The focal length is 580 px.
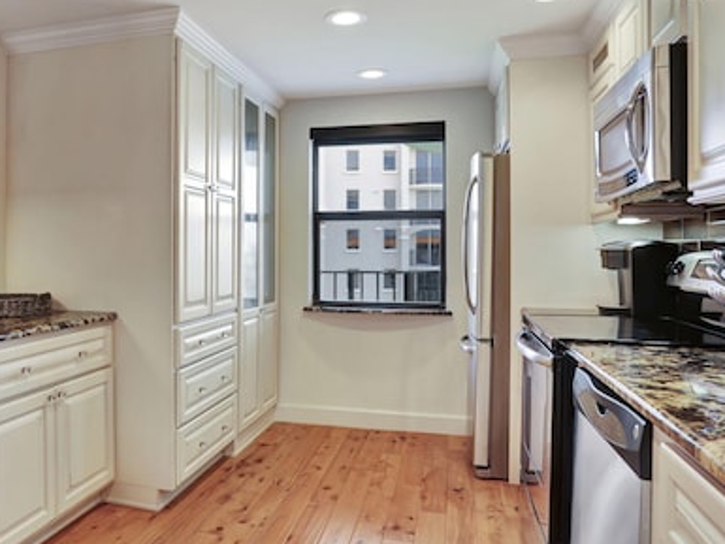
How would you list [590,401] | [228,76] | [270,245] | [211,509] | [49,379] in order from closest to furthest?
[590,401], [49,379], [211,509], [228,76], [270,245]

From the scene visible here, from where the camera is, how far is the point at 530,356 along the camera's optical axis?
2.21 m

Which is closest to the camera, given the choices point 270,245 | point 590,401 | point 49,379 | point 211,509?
point 590,401

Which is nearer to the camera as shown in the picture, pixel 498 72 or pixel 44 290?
pixel 44 290

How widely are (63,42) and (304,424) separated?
2.83m

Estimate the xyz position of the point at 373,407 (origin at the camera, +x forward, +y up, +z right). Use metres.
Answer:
(4.06, -0.94, 0.06)

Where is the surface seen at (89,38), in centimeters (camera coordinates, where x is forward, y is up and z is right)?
(261, 112, -131)

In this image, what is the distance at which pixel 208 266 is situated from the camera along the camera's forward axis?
2.96 m

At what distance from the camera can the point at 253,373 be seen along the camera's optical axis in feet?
11.9

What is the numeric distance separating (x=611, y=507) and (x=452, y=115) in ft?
9.67

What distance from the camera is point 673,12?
1914mm

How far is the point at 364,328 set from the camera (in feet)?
13.3

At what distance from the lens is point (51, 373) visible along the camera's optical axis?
224cm

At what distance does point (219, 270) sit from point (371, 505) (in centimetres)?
143

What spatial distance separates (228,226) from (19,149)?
115cm

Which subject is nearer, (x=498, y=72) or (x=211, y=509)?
(x=211, y=509)

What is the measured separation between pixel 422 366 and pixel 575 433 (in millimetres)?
2163

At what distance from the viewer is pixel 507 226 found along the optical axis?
125 inches

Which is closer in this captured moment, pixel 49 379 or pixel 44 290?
pixel 49 379

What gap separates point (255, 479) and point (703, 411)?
2.43m

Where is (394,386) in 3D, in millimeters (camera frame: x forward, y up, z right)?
(4036, -785, 200)

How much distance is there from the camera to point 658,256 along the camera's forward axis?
248 centimetres

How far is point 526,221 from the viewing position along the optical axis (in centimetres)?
310
